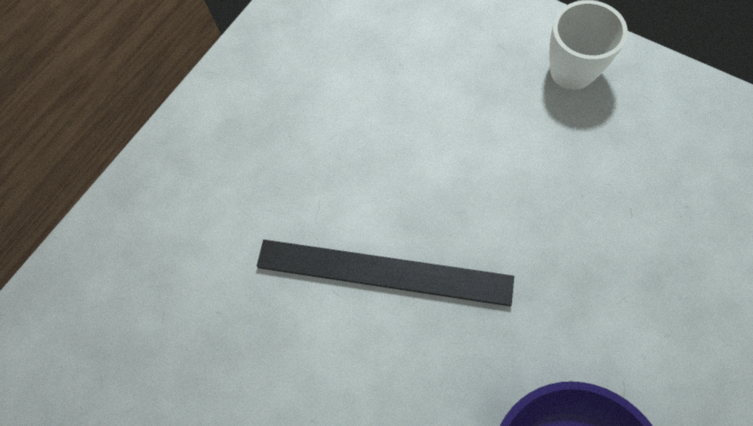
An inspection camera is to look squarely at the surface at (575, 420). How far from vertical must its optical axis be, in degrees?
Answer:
0°
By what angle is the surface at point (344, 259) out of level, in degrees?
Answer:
0°
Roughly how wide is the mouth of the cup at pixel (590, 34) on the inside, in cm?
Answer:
4 cm
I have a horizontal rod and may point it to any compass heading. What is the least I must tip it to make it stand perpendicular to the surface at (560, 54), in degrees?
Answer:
4°
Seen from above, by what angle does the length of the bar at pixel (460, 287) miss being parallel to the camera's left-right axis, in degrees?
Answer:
10°
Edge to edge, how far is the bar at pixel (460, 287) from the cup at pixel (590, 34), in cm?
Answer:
15 cm
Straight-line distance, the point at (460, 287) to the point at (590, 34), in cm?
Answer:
21 cm
